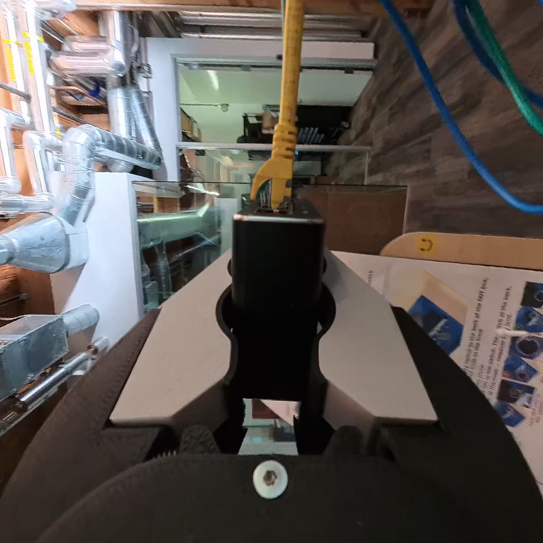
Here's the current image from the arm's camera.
[request] Is the spot at column 415, row 221 or is the black switch located at column 276, row 284 the farther one from the camera? Answer in a sentence.
[reply] The spot at column 415, row 221 is the more distant one.
[request] When you look at this picture and think about how far things are from the camera, which would you say is nearer, the spot at column 212, row 429 or the spot at column 530, row 59? Answer in a sentence.
[reply] It looks like the spot at column 212, row 429 is nearer.
[request] Can you tell how far the spot at column 390, row 195 is from the camera? Answer in a sentence.
[reply] The spot at column 390, row 195 sits about 2.580m away.
[request] Guess how far the spot at column 422, row 126 is from the lens. Tell me briefly.
[reply] Looks like 2.361m.
[request] quick q: the spot at column 485, row 249 farther from cam than the spot at column 360, row 373? Reply YES or NO.
[reply] YES
